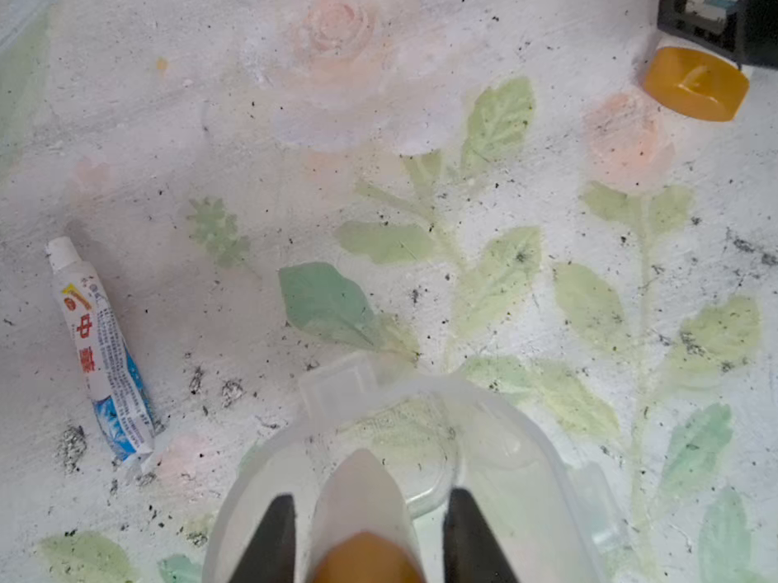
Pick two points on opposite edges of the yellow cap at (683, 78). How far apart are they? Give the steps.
Physical size ≈ 4.5 cm
Opposite edges: (651, 65), (741, 102)
Size in the image = √((741 − 651)² + (102 − 65)²) = 97 px
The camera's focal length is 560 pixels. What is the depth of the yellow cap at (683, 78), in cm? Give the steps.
Distance = focal length × physical size / size in the image = 560 × 4.5 / 97 = 26.0 cm
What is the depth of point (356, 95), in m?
0.275
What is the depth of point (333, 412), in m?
0.244
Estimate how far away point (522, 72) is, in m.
0.279
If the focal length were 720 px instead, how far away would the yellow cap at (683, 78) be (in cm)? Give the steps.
Distance = focal length × physical size / size in the image = 720 × 4.5 / 97 = 33.4 cm
